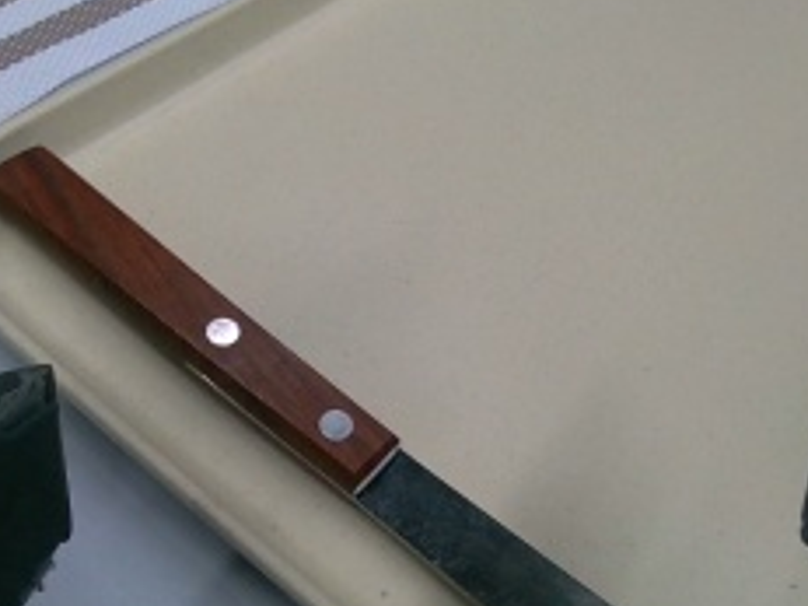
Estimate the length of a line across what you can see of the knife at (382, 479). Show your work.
Physical size ~ 1.2 cm
Endpoints: (361, 507), (405, 452)
Size in the image = sqrt((405 - 361)**2 + (507 - 452)**2) = 70 px
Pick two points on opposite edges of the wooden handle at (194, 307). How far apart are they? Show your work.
Physical size ~ 1.3 cm
Endpoints: (166, 342), (210, 288)
Size in the image = sqrt((210 - 166)**2 + (342 - 288)**2) = 70 px
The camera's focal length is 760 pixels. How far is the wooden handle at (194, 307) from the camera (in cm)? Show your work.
Depth = focal length * physical size / size in the image = 760 * 1.3 / 70 = 14.1 cm
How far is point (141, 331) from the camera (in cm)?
14.8
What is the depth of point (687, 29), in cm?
24.0
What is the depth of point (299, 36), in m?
0.21
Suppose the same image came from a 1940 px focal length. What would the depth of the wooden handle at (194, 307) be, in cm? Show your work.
Depth = focal length * physical size / size in the image = 1940 * 1.3 / 70 = 36.0 cm
